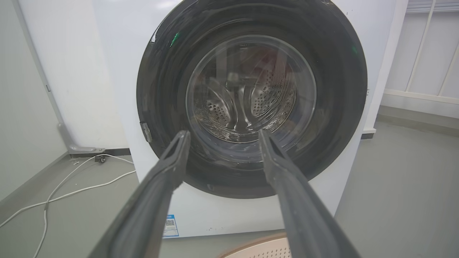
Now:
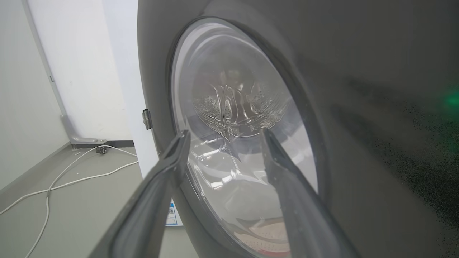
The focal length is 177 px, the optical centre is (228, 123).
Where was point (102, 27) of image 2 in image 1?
[97, 34]
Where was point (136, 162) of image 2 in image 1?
[134, 171]
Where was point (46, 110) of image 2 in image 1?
[43, 120]
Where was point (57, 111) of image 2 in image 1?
[55, 121]
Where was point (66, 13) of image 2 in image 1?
[61, 22]
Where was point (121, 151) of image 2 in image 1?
[120, 160]
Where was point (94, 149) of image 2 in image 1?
[93, 159]
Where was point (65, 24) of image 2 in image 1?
[60, 33]
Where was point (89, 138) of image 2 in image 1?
[87, 147]
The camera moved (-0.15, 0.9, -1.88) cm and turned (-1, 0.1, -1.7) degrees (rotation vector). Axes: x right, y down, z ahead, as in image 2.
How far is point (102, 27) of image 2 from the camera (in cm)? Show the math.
Same point in image 1: (97, 34)
Lens distortion: small
Corrected for the turn = (97, 34) rotated by (1, -0.1, 1.7) degrees = (98, 26)
Parallax in x = 98 - 102 = -4 px, too small to triangulate
Depth ≈ 82.5 cm
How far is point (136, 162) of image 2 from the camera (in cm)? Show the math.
Same point in image 1: (134, 171)
Lens distortion: small
Corrected for the turn = (134, 171) rotated by (1, -0.1, 1.7) degrees = (133, 165)
Parallax in x = 133 - 136 = -3 px, too small to triangulate
Depth ≈ 98.5 cm
